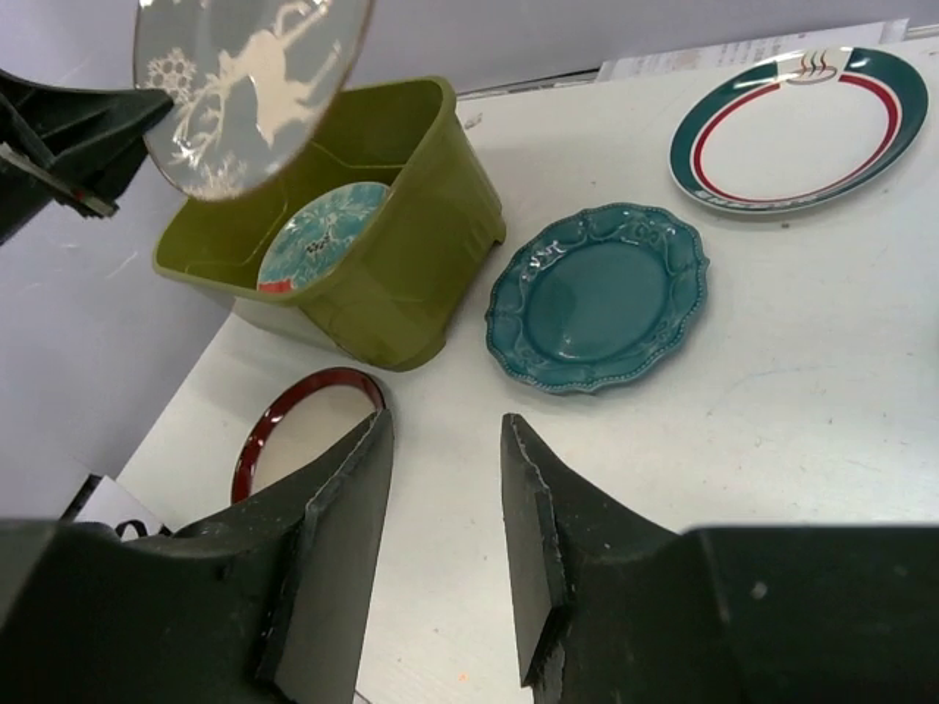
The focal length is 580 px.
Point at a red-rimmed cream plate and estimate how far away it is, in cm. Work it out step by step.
Pixel: (311, 417)
Edge pixels: (235, 472), (367, 376)
Span in pixels = sqrt((367 - 235)^2 + (472 - 376)^2) = 163 px
True span ≈ 18.1 cm
Depth = focal length * true span / span in pixels = 580 * 18.1 / 163 = 64.4 cm
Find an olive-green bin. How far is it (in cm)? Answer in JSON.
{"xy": [386, 304], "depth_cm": 51.6}
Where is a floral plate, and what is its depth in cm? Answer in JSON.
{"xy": [253, 72], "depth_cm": 32.4}
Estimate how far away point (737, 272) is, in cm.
47.4
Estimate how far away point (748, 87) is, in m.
0.559
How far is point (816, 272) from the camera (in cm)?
43.9
